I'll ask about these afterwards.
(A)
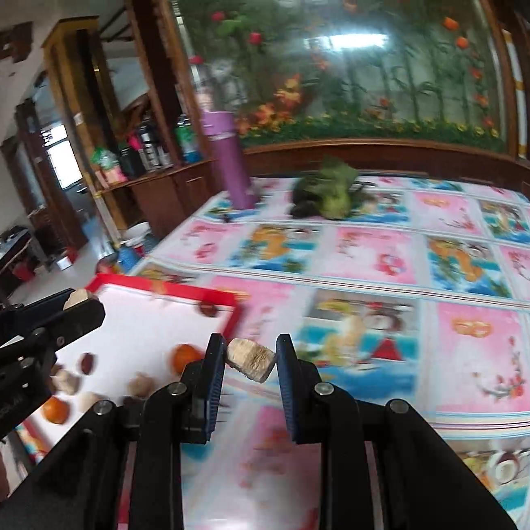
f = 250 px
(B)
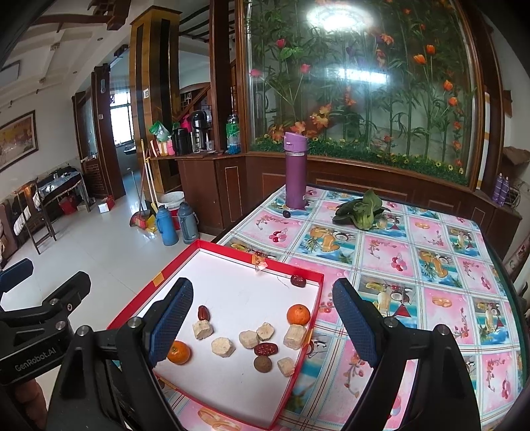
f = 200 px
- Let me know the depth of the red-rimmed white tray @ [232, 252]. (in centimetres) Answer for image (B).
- About 38.2 centimetres from the camera.
